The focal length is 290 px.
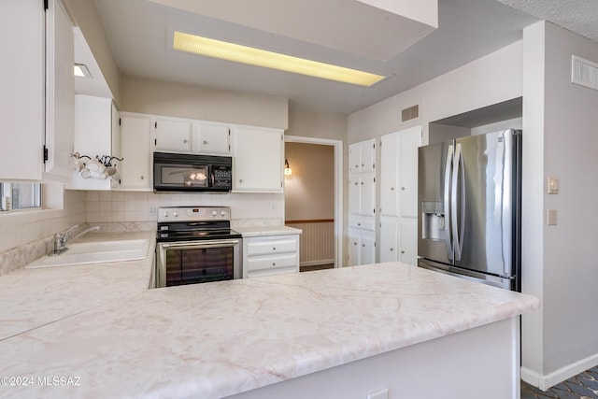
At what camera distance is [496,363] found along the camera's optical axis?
999 mm

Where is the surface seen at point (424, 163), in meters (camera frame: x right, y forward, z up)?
(1.19, 2.75, 0.34)

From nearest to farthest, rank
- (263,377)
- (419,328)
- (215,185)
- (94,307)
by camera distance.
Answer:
(263,377) < (419,328) < (94,307) < (215,185)

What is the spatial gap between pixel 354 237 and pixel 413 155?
1.51 m

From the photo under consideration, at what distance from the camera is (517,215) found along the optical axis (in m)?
2.08

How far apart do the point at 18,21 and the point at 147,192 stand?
2354 millimetres

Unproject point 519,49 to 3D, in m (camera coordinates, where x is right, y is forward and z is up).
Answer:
(1.73, 2.29, 1.18)

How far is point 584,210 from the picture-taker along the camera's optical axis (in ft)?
7.29

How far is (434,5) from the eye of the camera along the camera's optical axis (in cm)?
124

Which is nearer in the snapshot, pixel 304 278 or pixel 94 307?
pixel 94 307

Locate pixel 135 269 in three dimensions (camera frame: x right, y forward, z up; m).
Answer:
(-0.80, 1.42, -0.34)

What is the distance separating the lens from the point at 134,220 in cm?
313

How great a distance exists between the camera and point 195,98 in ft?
10.7

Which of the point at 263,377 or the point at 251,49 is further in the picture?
the point at 251,49

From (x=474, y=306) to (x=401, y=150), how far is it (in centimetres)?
272

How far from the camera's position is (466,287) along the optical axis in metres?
1.11

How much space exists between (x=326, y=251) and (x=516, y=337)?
15.3 ft

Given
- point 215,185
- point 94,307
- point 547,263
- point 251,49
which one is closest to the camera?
point 94,307

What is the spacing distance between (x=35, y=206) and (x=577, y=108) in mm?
3899

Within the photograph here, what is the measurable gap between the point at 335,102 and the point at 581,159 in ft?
8.23

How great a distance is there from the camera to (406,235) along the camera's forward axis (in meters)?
3.28

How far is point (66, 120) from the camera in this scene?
1.27 meters

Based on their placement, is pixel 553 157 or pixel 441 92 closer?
pixel 553 157
